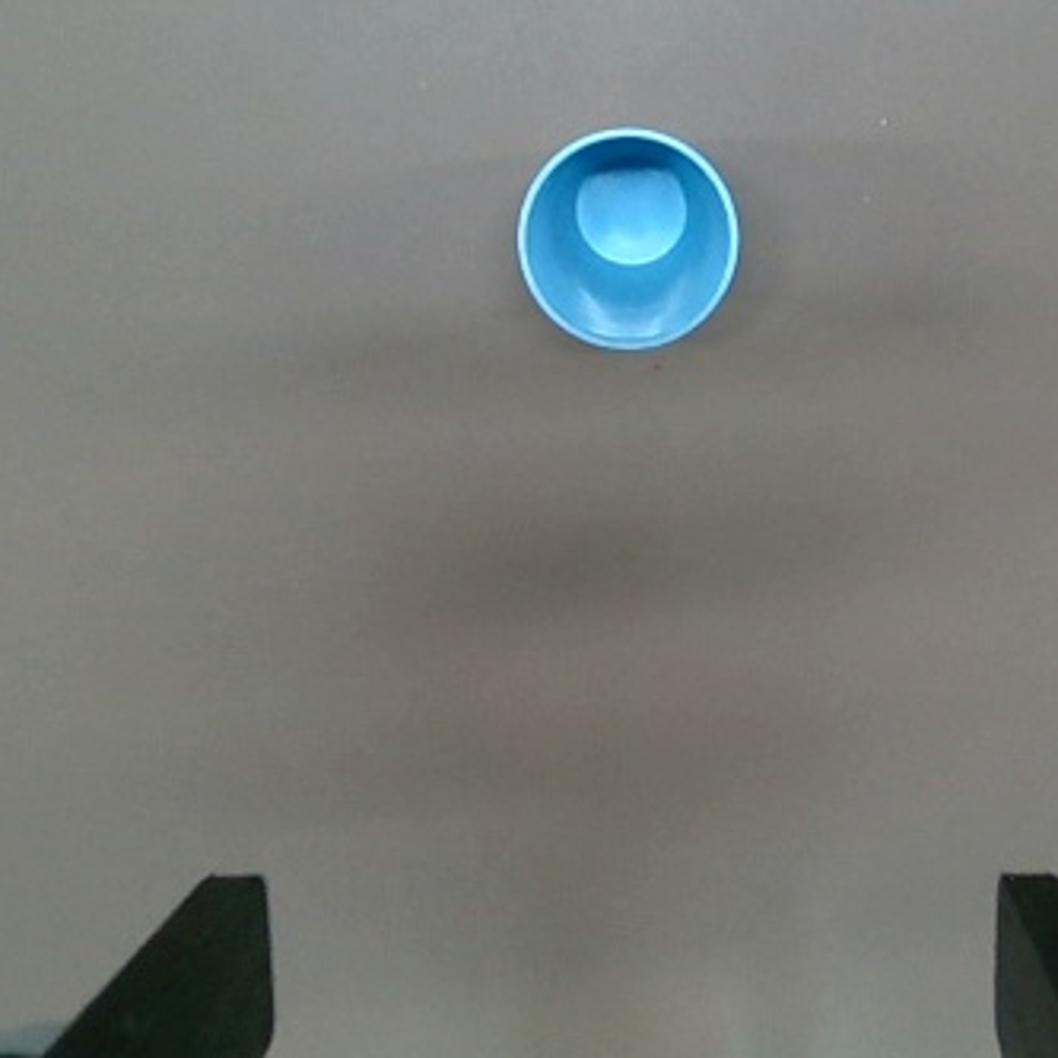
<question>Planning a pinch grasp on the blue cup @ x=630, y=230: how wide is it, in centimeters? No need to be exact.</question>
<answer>~9 centimeters</answer>
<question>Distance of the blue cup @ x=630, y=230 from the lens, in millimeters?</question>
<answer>~529 millimeters</answer>
